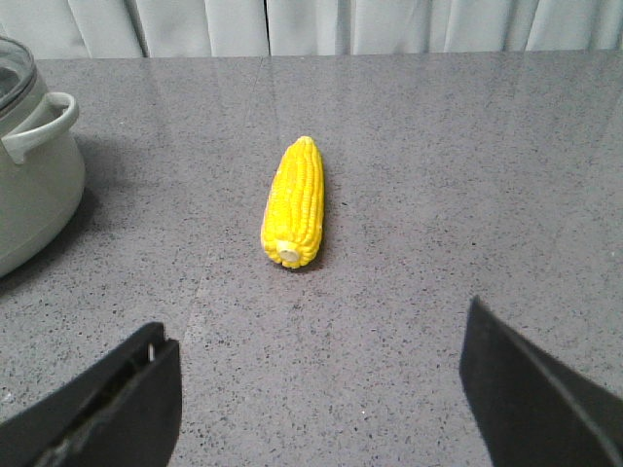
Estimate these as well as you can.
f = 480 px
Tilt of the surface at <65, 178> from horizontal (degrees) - 88°
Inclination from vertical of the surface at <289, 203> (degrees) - 90°
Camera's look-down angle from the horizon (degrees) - 43°
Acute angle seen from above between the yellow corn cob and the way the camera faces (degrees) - 5°
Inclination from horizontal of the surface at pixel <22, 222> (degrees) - 89°
